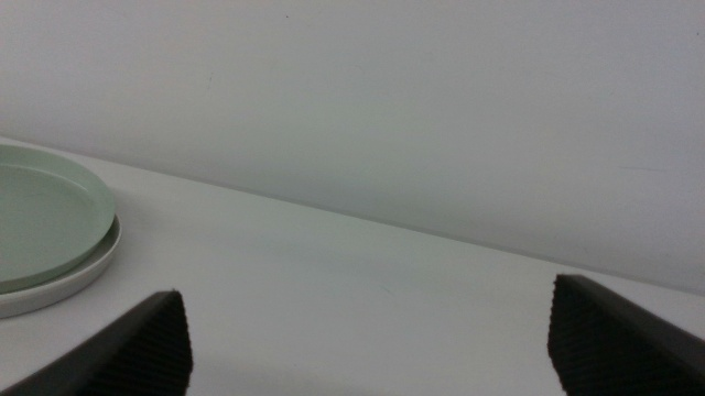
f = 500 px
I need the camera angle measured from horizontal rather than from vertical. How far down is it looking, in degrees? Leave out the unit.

24

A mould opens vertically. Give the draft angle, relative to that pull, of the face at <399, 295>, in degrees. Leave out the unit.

90

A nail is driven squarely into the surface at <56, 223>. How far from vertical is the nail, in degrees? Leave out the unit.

2

